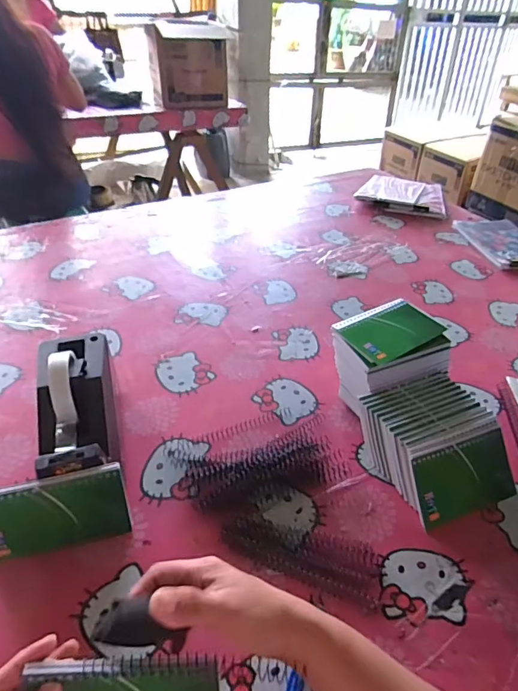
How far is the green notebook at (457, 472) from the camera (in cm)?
51.4
